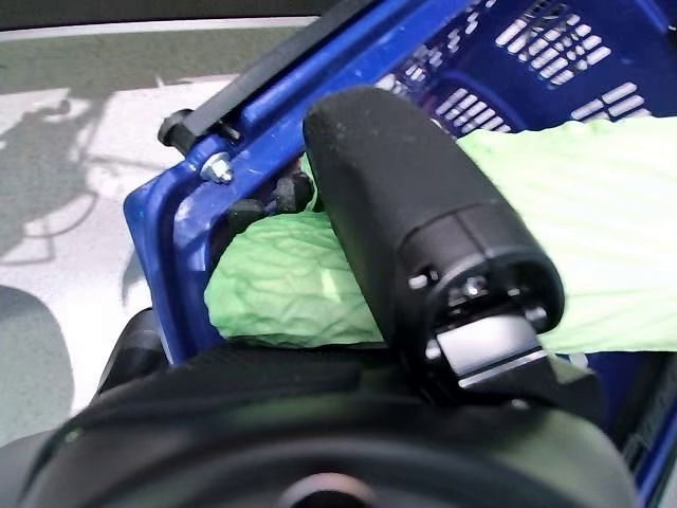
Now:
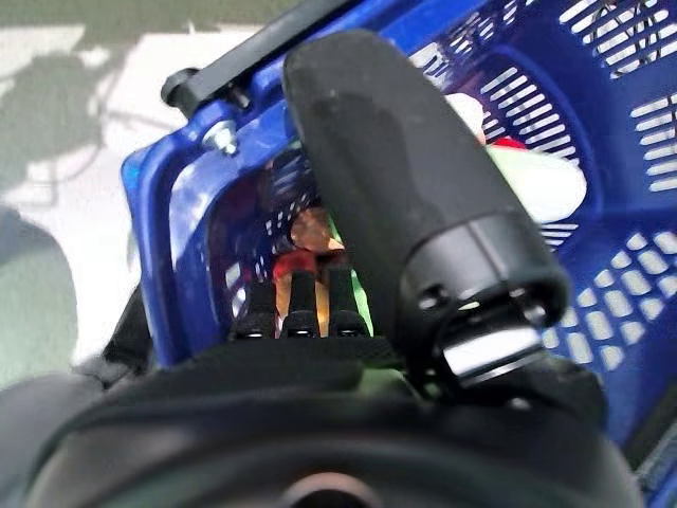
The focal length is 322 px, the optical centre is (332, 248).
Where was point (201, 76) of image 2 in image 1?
[195, 116]
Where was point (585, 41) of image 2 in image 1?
[521, 60]
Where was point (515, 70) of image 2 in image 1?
[465, 91]
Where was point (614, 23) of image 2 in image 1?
[543, 42]
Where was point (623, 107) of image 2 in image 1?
[562, 113]
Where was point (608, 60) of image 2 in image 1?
[544, 74]
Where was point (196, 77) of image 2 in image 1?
[190, 117]
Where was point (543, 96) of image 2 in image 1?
[493, 112]
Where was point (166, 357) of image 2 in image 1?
hidden
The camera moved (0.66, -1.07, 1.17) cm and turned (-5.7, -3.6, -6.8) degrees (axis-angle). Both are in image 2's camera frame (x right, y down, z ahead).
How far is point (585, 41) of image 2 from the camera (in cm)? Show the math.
Same point in image 1: (521, 60)
Lens distortion: small
Without the rotation = (521, 60) rotated by (5.7, 3.6, 6.8) degrees = (589, 33)
Shift in y = 33 − 41 = -8 px, too small to triangulate
Depth ≈ 28.0 cm
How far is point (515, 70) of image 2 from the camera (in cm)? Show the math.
Same point in image 1: (465, 91)
Lens distortion: small
Without the rotation = (465, 91) rotated by (5.7, 3.6, 6.8) degrees = (519, 63)
Shift in y = 63 − 70 = -7 px, too small to triangulate
Depth ≈ 33.0 cm
